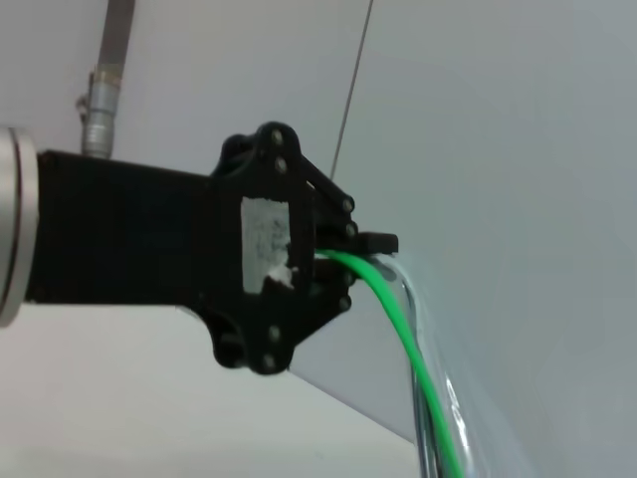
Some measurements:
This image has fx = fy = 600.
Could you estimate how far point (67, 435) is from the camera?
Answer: 40.4 cm
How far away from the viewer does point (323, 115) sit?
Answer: 56.0 cm
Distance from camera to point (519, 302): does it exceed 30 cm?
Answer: yes
